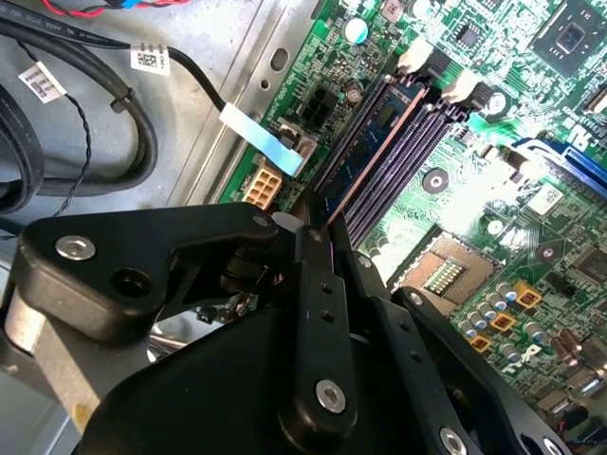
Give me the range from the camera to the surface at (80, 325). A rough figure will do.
roughly 7 centimeters
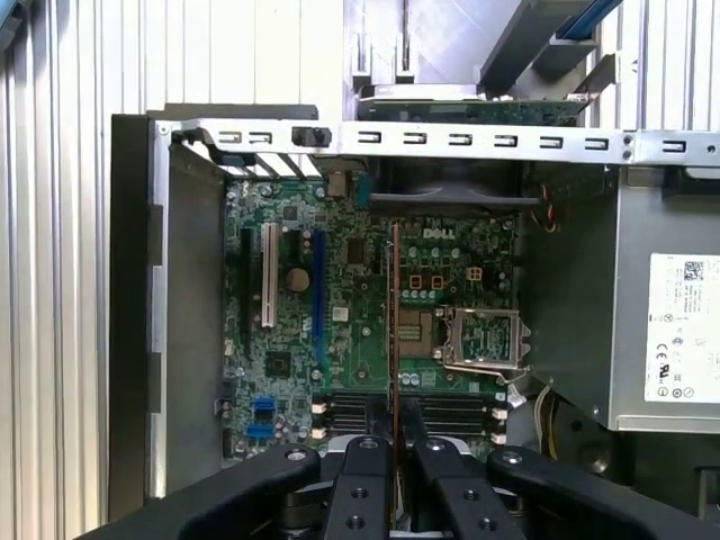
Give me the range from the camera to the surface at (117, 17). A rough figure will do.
roughly 39 centimeters
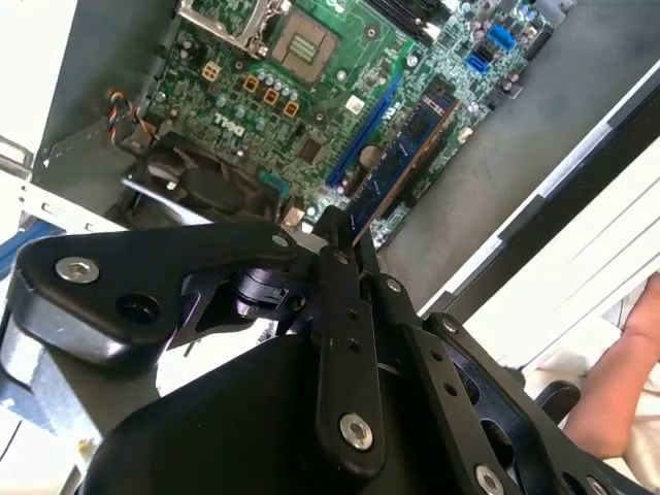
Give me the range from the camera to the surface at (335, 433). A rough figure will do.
roughly 6 centimeters
